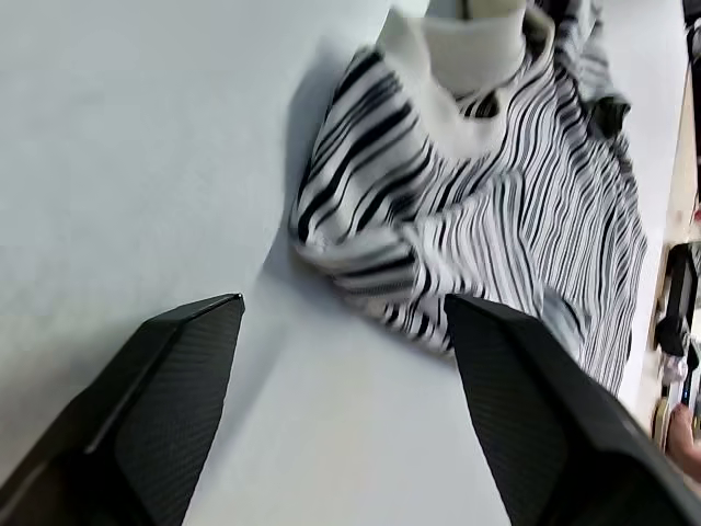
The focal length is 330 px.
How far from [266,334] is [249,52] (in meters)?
0.09

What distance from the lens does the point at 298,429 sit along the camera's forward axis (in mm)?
125

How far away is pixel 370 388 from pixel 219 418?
0.07 meters

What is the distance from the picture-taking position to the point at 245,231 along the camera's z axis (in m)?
0.11

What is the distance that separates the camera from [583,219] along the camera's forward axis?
0.27 m

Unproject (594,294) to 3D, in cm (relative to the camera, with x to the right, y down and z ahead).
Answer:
(21.5, 0.9, 29.1)

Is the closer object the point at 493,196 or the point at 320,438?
the point at 320,438

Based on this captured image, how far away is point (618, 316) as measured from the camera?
343 mm

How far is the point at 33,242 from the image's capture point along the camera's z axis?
77 mm

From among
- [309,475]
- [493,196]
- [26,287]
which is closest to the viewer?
[26,287]

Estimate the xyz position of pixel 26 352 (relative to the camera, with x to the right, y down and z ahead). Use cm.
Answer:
(-7.4, 1.6, 7.6)

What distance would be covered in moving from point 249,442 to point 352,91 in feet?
0.41

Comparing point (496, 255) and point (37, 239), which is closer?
point (37, 239)

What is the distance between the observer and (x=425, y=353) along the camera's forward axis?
0.17 m

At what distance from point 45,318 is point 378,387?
118mm

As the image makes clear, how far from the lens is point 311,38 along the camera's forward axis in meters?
0.12

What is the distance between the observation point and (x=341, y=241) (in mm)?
120

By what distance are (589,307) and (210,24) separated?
32.6cm

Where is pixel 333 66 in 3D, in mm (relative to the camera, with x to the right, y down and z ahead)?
(-5, -81, 124)

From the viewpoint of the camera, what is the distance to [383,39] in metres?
0.13

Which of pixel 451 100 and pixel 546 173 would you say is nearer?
pixel 451 100

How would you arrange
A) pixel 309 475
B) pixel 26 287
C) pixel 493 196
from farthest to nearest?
pixel 493 196
pixel 309 475
pixel 26 287

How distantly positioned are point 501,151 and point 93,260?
18.6 centimetres
